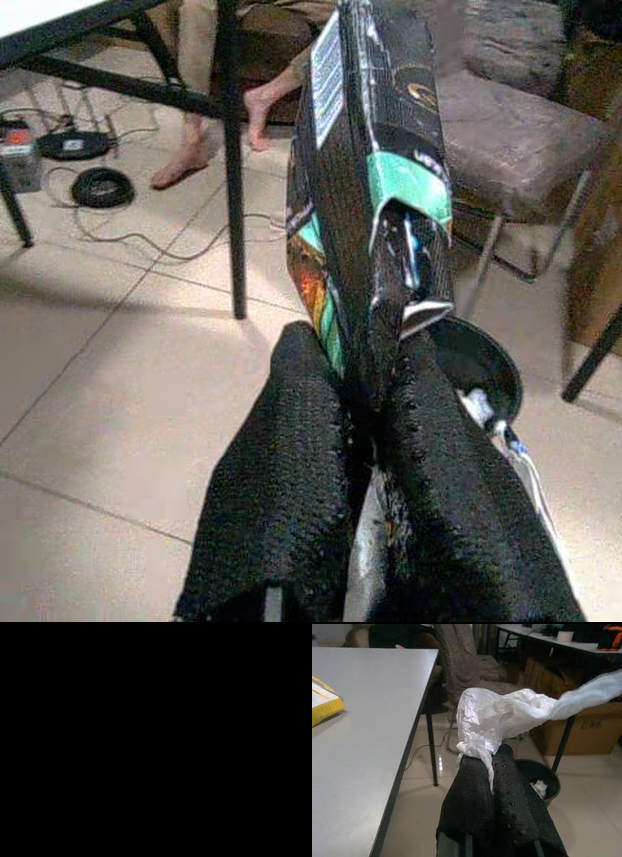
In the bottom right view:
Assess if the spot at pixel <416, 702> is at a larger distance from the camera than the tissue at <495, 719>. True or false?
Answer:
True
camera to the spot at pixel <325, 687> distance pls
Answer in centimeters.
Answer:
About 30.9 cm from the camera.
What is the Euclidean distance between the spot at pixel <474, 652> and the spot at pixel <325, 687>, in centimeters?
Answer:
Around 103.7 cm, point to point.
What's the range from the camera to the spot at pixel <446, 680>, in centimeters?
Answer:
I'd say 102.6 cm.
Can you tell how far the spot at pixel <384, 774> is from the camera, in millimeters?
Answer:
200 mm from the camera.
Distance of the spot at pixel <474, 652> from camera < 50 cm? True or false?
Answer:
False
